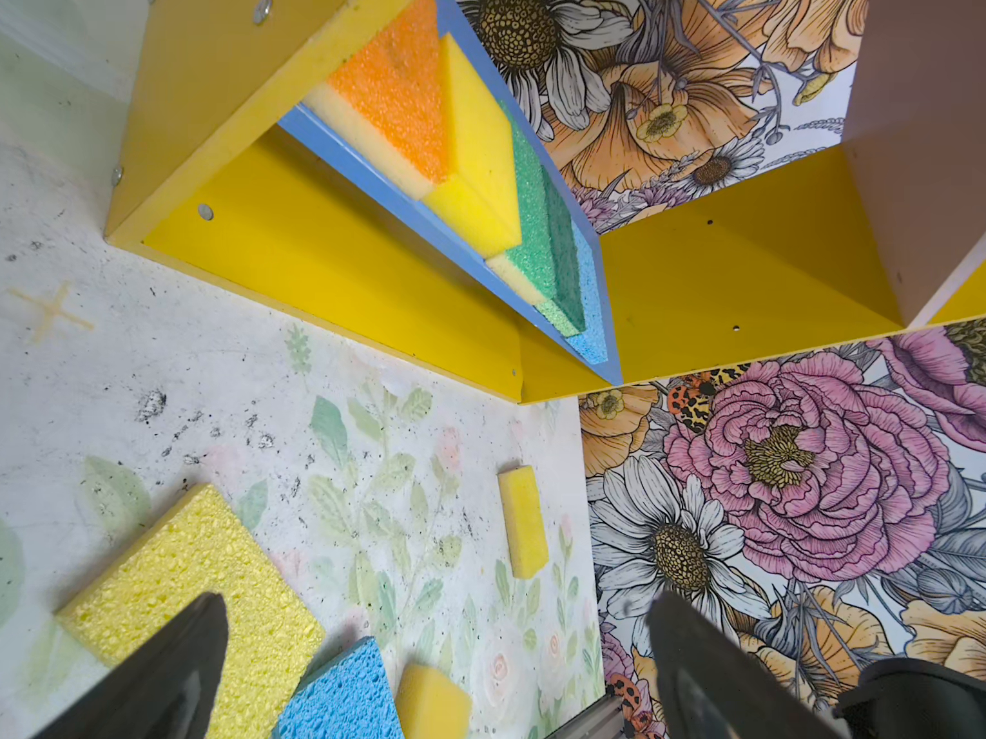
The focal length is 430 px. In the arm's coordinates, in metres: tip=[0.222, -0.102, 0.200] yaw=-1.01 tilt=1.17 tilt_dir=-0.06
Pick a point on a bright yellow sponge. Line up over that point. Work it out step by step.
Bright yellow sponge: at (432, 704)
Spot straight below the gripper: (108, 592)
Offset right in the picture ≈ 0.235 m
Offset up in the picture ≈ -0.087 m
Picture right, in the arm's axes = (cos(yaw), sin(yaw)) = (cos(-1.01), sin(-1.01)) = (0.532, -0.847)
Picture up, in the arm's axes = (-sin(yaw), cos(yaw)) = (0.847, 0.532)
Move = offset right · picture right + offset up · picture up = 0.235 · (0.532, -0.847) + (-0.087) · (0.847, 0.532) = (0.051, -0.245) m
Target = tip + move = (0.222, -0.102) + (0.051, -0.245) = (0.273, -0.347) m
Length of the move = √(0.051² + (-0.245)²) = 0.250 m
Lined up before moving (within 0.02 m)? 0.250 ≥ 0.02, so no
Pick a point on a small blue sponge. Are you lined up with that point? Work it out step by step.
Small blue sponge: at (338, 731)
Spot straight below the gripper: (108, 592)
Offset right in the picture ≈ 0.143 m
Offset up in the picture ≈ -0.081 m
Picture right, in the arm's axes = (cos(yaw), sin(yaw)) = (cos(-1.01), sin(-1.01)) = (0.532, -0.847)
Picture up, in the arm's axes = (-sin(yaw), cos(yaw)) = (0.847, 0.532)
Move = offset right · picture right + offset up · picture up = 0.143 · (0.532, -0.847) + (-0.081) · (0.847, 0.532) = (0.007, -0.164) m
Target = tip + move = (0.222, -0.102) + (0.007, -0.164) = (0.229, -0.266) m
Length of the move = √(0.007² + (-0.164)²) = 0.164 m
Lined up (within 0.02 m)? 0.164 ≥ 0.02, so no
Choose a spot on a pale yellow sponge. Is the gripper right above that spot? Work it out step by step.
Pale yellow sponge: at (471, 200)
Spot straight below the gripper: (108, 592)
Offset right in the picture ≈ 0.063 m
Offset up in the picture ≈ 0.167 m
Picture right, in the arm's axes = (cos(yaw), sin(yaw)) = (cos(-1.01), sin(-1.01)) = (0.532, -0.847)
Picture up, in the arm's axes = (-sin(yaw), cos(yaw)) = (0.847, 0.532)
Move = offset right · picture right + offset up · picture up = 0.063 · (0.532, -0.847) + 0.167 · (0.847, 0.532) = (0.175, 0.035) m
Target = tip + move = (0.222, -0.102) + (0.175, 0.035) = (0.397, -0.067) m
Length of the move = √(0.175² + 0.035²) = 0.178 m
Lined up (within 0.02 m)? 0.178 ≥ 0.02, so no
